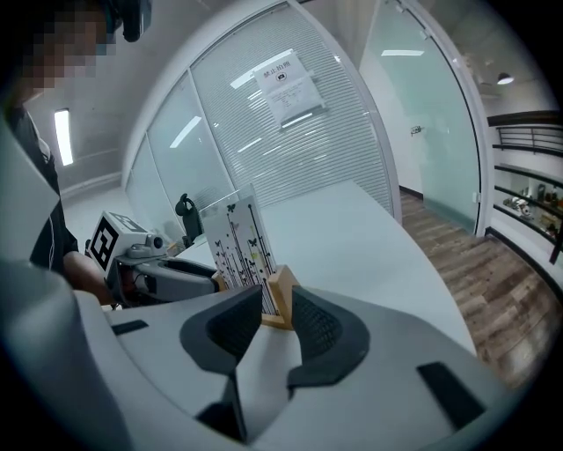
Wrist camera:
camera to the spot at pixel (x=227, y=158) distance pls
Use m. Use a full sentence.
In camera coordinates, the spot at pixel (x=227, y=158) has a depth of 0.971m.

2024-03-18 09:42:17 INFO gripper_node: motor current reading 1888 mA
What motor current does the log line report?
1888 mA

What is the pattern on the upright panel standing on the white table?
It has dark butterfly-like shapes and thin plant-like stems on a pale background.

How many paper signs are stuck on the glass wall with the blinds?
There is one paper sign on the glass wall.

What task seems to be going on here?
Someone seems to be using hand-held grippers to handle a patterned panel and its wooden stand on a table.

